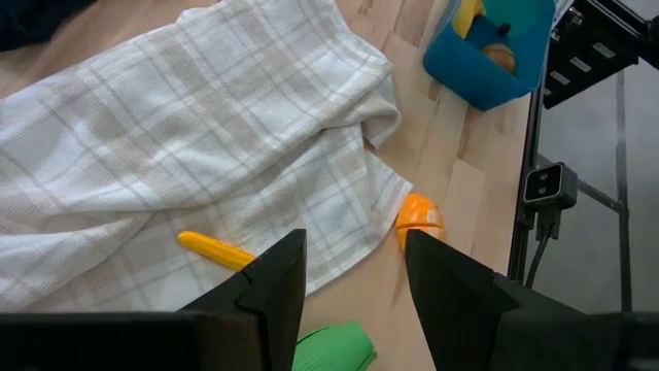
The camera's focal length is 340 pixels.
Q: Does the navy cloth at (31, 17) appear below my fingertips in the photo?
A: No.
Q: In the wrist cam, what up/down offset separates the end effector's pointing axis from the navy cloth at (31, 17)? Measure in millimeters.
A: Up 92 mm.
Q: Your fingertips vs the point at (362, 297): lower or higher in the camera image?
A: Higher.
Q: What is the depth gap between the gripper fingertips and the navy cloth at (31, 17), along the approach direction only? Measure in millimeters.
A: Roughly 184 mm.
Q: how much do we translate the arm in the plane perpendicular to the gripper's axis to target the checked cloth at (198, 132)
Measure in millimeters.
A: Left 119 mm, up 6 mm.
